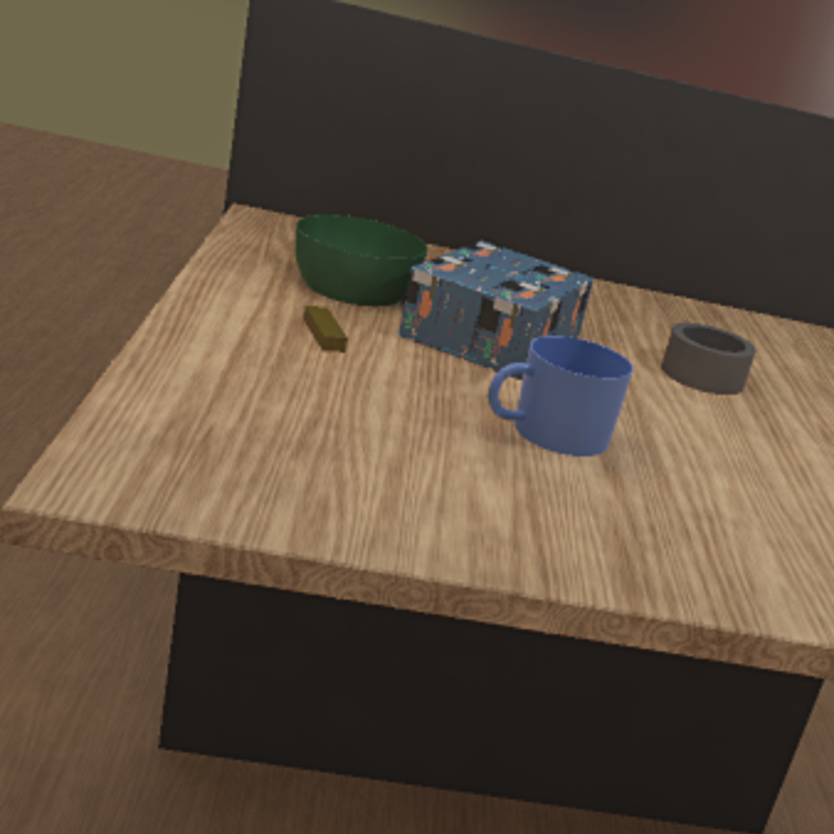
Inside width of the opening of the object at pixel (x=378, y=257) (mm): 148
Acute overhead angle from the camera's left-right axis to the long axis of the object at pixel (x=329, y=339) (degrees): 72
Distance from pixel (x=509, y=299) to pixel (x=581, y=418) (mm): 201
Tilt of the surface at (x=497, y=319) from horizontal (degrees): 90
